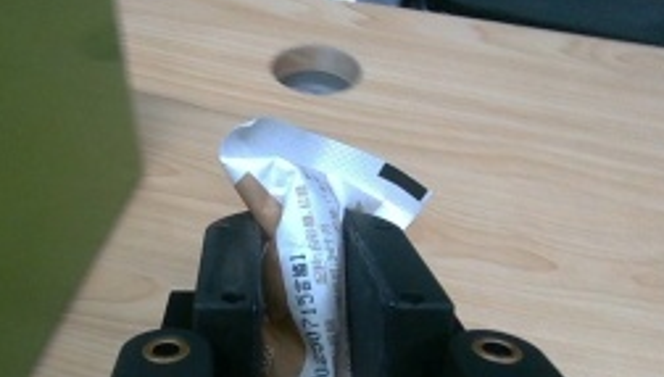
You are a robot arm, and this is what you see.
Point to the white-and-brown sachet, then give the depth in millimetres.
<314, 225>, 99 mm

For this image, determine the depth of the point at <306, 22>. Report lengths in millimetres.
363 mm

